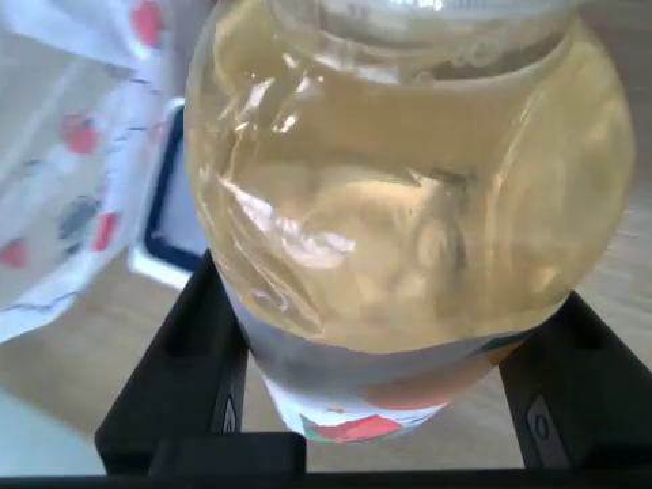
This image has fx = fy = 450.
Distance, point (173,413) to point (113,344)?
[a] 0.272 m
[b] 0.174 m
a
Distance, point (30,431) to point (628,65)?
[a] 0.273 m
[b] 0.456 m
b
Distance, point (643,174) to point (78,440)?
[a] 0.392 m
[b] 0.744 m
a
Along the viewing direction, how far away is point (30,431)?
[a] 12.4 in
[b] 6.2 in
a
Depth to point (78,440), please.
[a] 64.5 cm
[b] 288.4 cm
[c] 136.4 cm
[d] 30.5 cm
d
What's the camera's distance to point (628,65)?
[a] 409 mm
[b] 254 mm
b
